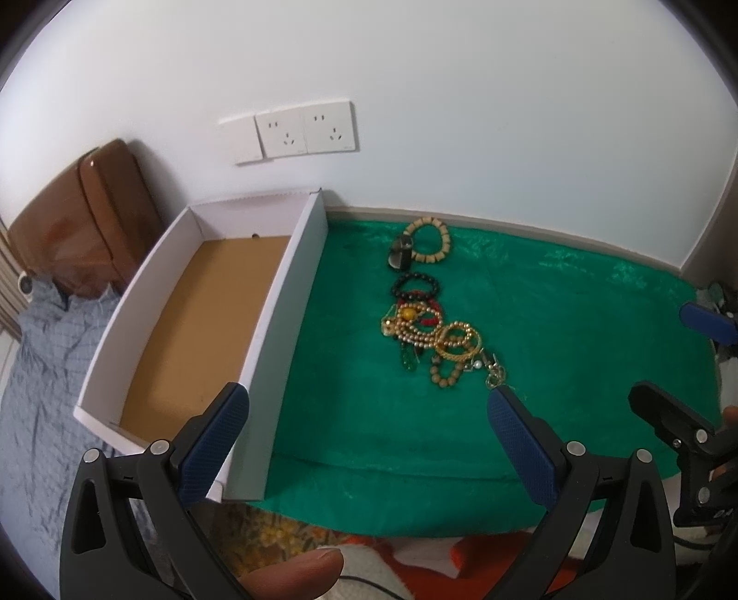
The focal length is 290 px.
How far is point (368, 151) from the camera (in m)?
0.43
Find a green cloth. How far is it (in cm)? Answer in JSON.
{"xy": [377, 451], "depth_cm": 31.5}
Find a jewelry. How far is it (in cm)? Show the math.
Pixel: (416, 294)
Edges: (391, 287), (439, 287)
Apparent size = 439 - 391 = 48 px
Real size ≈ 7.8 cm
Distance = focal length · real size / apparent size = 290 · 7.8 / 48 = 47.1 cm
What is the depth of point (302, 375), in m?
0.38
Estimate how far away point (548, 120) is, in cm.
31.6
